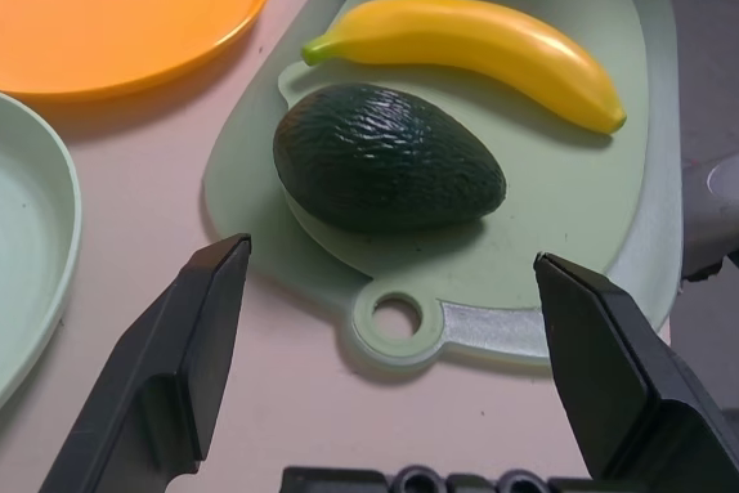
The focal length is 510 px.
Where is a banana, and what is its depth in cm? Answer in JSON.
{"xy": [496, 40], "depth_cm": 25.3}
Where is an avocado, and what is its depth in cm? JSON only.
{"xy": [370, 156], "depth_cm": 17.3}
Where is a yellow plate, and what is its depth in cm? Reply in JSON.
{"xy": [63, 10], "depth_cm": 30.1}
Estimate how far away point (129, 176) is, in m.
0.239
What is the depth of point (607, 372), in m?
0.091
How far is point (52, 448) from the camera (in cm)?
17.1
